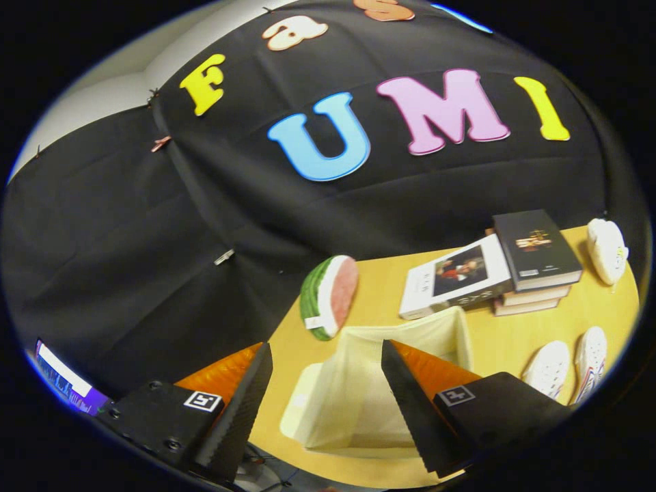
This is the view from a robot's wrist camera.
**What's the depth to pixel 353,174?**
about 73.1 cm

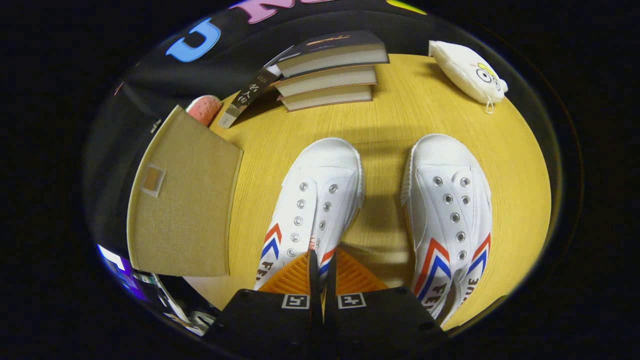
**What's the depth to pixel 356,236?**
about 17.2 cm

